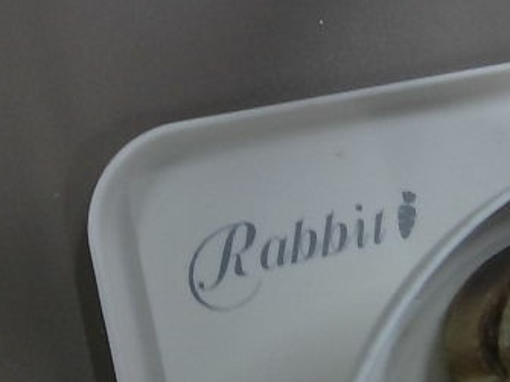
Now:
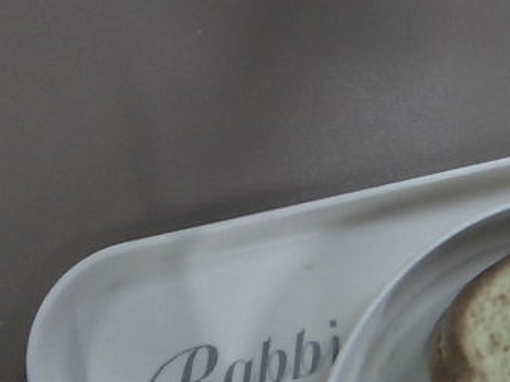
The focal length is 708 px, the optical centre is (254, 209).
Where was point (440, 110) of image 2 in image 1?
[462, 13]
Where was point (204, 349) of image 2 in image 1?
[243, 226]
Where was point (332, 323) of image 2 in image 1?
[358, 207]
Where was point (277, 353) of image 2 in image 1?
[309, 233]
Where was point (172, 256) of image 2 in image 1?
[215, 139]
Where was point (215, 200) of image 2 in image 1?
[253, 89]
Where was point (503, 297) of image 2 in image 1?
moved
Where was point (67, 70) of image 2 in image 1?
out of view
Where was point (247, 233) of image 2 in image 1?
[284, 121]
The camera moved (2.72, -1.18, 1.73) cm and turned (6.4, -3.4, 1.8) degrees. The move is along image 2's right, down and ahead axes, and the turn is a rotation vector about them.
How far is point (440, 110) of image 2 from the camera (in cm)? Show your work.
Same point in image 1: (462, 13)
Lens distortion: small
Without the rotation = (462, 13) rotated by (-6.4, 3.4, -1.8) degrees = (498, 86)
Shift in x = 498 − 440 = 58 px
Pixels from centre = 498 − 254 = 244 px
Depth = (focal length × move right − pixels from centre × move ahead) ÷ shift = (708 × 2.72 − 244 × 1.73) ÷ 58 = (1925.76 − 422.12) ÷ 58 = 1503.64 ÷ 58 = 25.9 cm
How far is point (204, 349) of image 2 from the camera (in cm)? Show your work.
Same point in image 1: (243, 226)
Lens distortion: small
Without the rotation = (243, 226) rotated by (-6.4, 3.4, -1.8) degrees = (287, 305)
Shift in x = 287 − 204 = 83 px
Pixels from centre = 287 − 254 = 33 px
Depth = (focal length × move right − pixels from centre × move ahead) ÷ shift = (708 × 2.72 − 33 × 1.73) ÷ 83 = (1925.76 − 57.09) ÷ 83 = 1868.67 ÷ 83 = 22.5 cm
